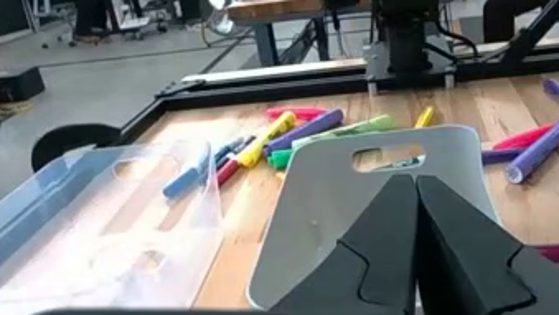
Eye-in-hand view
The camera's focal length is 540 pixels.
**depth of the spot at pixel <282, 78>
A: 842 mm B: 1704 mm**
A

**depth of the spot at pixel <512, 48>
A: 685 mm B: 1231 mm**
A

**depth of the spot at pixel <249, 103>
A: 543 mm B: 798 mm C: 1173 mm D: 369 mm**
B

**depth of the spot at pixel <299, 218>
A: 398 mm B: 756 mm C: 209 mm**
A

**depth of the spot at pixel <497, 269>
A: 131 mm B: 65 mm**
B

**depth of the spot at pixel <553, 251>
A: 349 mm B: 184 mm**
A

